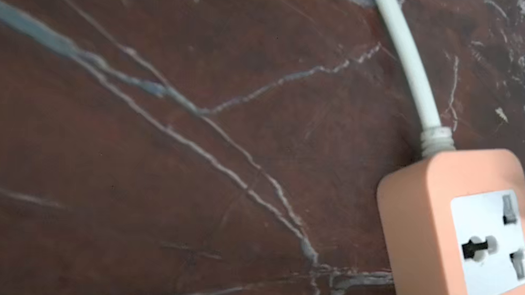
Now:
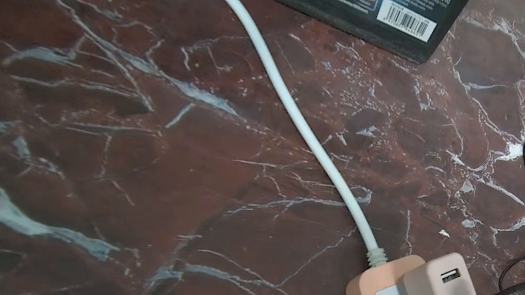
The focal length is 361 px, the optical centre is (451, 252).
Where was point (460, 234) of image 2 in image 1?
[521, 124]
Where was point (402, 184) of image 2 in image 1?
[450, 10]
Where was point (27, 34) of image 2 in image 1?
out of view
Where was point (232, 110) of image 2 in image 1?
out of view
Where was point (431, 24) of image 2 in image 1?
out of view
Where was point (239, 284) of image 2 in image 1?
[105, 77]
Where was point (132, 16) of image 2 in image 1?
out of view
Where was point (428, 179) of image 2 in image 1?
[486, 20]
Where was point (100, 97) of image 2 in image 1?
out of view
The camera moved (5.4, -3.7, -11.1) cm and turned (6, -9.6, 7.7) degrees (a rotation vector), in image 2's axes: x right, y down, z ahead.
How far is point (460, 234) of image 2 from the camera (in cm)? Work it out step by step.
In image 1: (521, 124)
Lens distortion: small, but non-square pixels can throw off triangulation
Depth ≈ 30.1 cm
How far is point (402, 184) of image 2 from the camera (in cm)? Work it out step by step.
In image 1: (450, 10)
Lens distortion: small, but non-square pixels can throw off triangulation
Depth ≈ 28.4 cm
